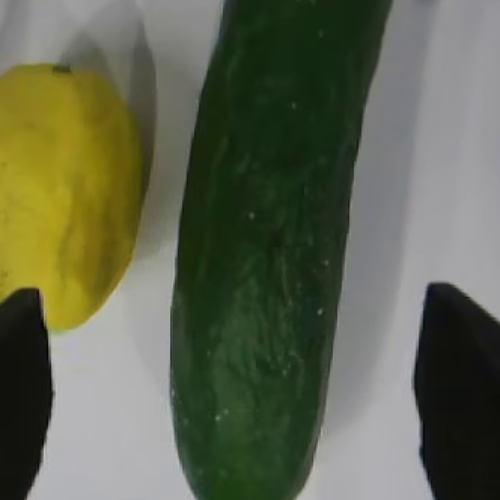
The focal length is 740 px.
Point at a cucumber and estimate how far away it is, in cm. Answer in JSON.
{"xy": [277, 226], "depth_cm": 16.1}
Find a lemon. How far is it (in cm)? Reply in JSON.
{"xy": [44, 195], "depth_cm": 16.3}
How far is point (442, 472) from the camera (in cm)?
10.7
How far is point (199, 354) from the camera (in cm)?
17.0
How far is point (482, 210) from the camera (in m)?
0.20
